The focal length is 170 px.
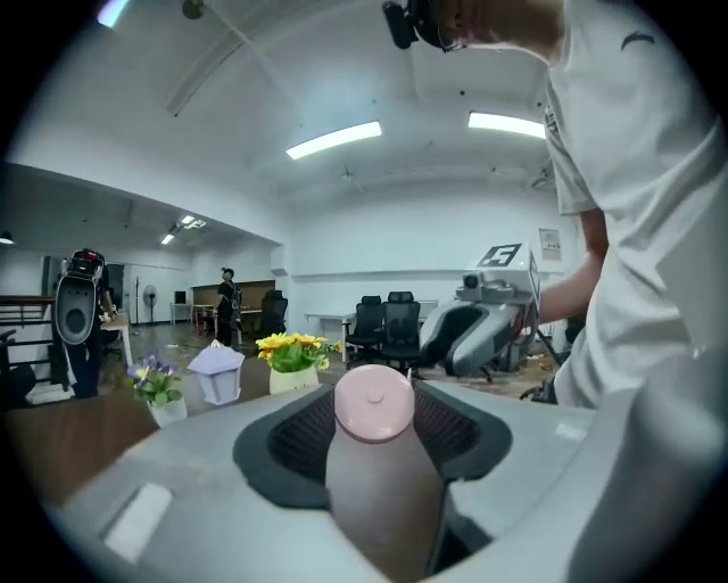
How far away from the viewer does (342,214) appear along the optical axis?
292.1 cm

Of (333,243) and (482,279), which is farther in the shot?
(333,243)

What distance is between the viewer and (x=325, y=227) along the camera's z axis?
9.922 feet

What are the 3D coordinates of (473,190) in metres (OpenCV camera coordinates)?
(1.715, -1.697, 2.258)

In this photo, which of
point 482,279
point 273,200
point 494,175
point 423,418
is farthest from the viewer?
point 273,200

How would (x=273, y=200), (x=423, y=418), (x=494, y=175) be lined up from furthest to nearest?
1. (x=273, y=200)
2. (x=494, y=175)
3. (x=423, y=418)

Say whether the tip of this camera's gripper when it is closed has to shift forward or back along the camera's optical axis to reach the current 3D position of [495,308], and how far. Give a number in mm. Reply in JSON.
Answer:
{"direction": "forward", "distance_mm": 51}

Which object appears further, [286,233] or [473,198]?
[286,233]

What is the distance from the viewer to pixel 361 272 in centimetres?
286.5

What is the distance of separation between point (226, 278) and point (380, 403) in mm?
3529

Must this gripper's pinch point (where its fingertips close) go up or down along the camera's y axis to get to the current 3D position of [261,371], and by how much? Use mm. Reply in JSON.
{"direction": "down", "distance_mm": 213}

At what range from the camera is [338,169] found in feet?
8.09

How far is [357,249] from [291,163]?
6.148 ft

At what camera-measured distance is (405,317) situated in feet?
6.98

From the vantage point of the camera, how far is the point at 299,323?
3.31m

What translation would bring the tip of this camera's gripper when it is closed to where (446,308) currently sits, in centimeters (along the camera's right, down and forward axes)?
(9.2, -3.8, 9.5)

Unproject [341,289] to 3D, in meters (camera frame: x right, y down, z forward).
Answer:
(-0.459, -0.102, 3.028)

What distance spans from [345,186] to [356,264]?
4.772 ft

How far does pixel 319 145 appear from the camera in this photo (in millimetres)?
1597

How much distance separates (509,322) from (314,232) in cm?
340.5

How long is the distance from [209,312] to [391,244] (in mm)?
4658

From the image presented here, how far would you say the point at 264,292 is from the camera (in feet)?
11.27

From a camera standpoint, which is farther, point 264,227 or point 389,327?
point 264,227

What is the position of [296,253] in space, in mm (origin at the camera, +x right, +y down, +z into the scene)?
(-1419, -842, 3218)

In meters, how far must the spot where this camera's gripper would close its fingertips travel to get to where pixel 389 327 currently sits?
2.07

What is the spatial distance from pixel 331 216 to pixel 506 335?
3323 millimetres

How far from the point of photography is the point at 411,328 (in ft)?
6.82
